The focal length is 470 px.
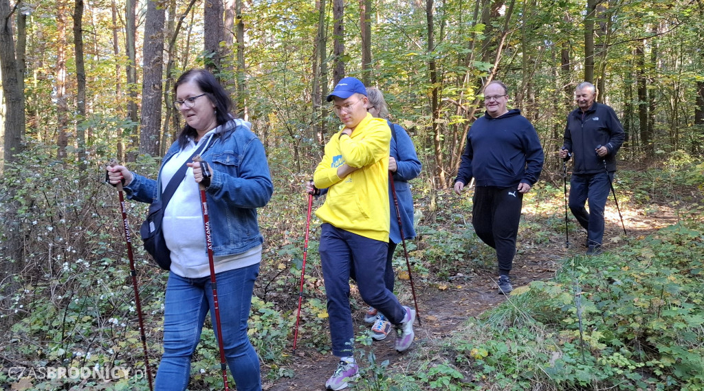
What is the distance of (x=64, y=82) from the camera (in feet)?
55.6

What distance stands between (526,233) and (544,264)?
147cm

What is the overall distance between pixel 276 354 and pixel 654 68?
1590 centimetres

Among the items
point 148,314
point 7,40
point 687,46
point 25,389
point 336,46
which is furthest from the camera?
point 687,46

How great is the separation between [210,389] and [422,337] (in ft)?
6.21

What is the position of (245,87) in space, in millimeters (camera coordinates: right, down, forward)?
(-2189, -2224, 9664)

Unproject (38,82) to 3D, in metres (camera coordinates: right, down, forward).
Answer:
(-11.42, -4.13, 17.06)

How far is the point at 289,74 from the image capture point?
10.1m

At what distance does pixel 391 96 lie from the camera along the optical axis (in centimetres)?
878

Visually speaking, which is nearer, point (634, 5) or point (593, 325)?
point (593, 325)

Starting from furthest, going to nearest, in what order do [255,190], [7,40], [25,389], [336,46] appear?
[336,46] → [7,40] → [25,389] → [255,190]

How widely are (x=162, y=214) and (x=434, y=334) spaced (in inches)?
110

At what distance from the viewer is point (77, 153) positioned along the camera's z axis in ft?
22.1

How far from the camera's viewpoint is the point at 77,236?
17.5 ft

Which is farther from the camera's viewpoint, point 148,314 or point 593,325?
point 148,314

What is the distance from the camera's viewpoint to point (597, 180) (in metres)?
6.77

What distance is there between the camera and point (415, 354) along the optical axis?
3775 millimetres

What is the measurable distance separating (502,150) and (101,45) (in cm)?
2084

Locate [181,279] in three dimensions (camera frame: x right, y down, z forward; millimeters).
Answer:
(-991, 489, 2732)

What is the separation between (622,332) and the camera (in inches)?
144

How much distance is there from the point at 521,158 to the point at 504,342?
228 centimetres

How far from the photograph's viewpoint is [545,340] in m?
3.63
